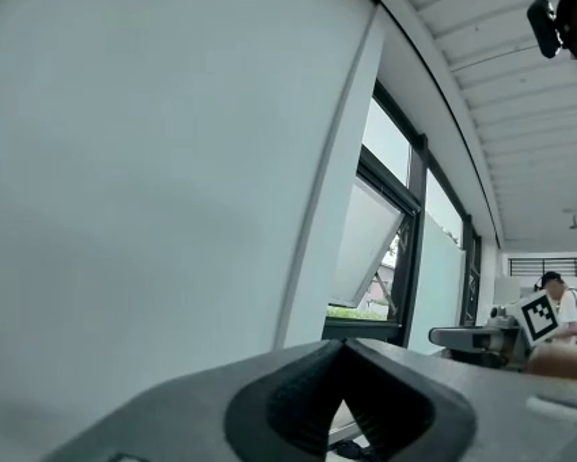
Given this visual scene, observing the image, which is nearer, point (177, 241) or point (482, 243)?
point (177, 241)

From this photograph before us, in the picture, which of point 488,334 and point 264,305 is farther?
point 264,305

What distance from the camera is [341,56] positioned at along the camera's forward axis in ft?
1.754

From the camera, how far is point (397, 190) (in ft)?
3.506

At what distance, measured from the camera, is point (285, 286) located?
1.294 feet

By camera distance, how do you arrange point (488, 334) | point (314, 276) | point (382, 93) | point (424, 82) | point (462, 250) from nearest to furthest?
point (488, 334), point (314, 276), point (424, 82), point (382, 93), point (462, 250)

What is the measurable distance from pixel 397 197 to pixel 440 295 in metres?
1.208

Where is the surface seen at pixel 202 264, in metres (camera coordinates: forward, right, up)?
(0.326, -0.136, -0.051)

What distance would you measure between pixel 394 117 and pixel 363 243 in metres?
1.001

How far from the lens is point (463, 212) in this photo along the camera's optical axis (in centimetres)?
210.5

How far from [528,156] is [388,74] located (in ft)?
6.038

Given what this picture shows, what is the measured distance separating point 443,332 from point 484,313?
3504mm

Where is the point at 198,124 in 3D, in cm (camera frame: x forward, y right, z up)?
(33.3, -15.8, 17.8)

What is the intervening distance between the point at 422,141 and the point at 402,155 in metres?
0.251

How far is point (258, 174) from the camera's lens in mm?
385

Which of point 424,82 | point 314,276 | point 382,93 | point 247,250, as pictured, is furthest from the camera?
point 382,93

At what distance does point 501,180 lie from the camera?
161.8 centimetres

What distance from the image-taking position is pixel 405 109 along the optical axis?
1.260m

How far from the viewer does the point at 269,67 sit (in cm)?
40.4

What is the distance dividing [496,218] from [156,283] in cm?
369.7

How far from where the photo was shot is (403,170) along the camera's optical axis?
1371 millimetres

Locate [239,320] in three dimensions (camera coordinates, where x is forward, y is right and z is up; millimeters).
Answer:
(344, -89, -151)
